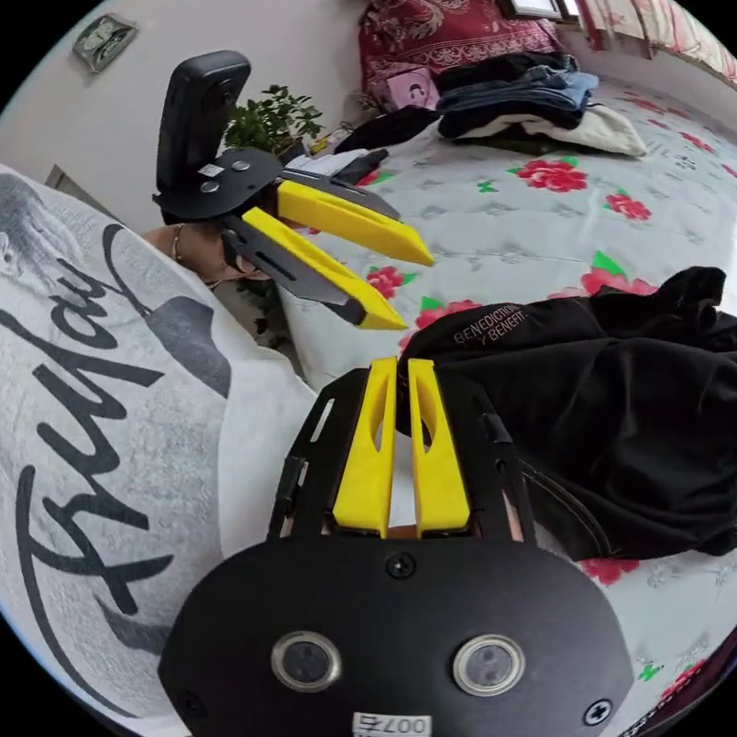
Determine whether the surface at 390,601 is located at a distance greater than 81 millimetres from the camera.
no
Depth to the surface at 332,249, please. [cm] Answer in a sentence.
Relative to the camera, the surface at 332,249 sits at a depth of 56.1 centimetres.
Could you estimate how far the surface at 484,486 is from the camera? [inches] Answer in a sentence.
The camera sees the surface at 484,486 at a depth of 2.5 inches.
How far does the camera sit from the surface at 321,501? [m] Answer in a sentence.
The surface at 321,501 lies at roughly 0.064 metres from the camera.
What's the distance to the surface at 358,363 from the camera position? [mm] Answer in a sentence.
The camera is separated from the surface at 358,363 by 378 millimetres.
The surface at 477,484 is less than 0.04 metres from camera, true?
no
